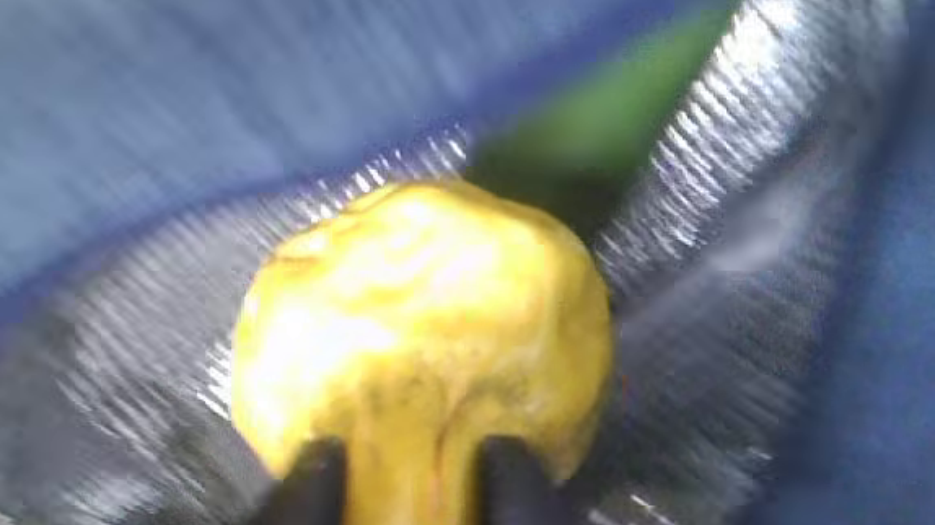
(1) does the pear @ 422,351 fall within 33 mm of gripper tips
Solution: Yes
